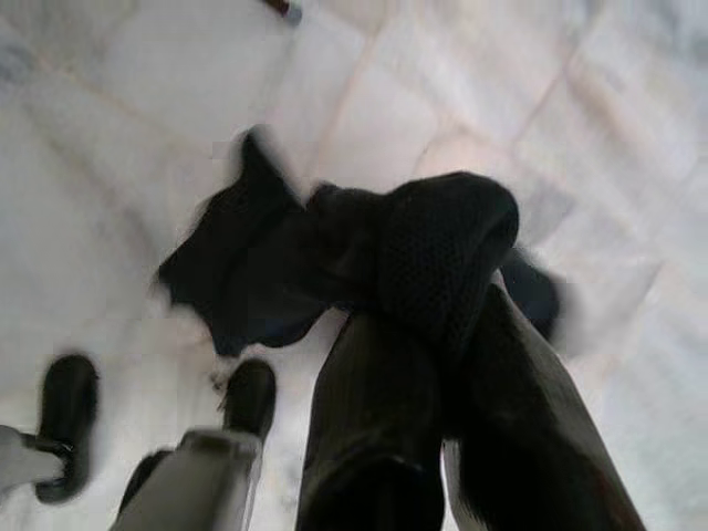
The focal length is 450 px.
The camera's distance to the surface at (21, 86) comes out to twenty-three inches.
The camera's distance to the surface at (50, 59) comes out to twenty-four inches.
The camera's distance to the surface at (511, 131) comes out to twenty-seven inches.
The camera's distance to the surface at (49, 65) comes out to twenty-four inches.
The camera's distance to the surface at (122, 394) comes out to twenty-four inches.
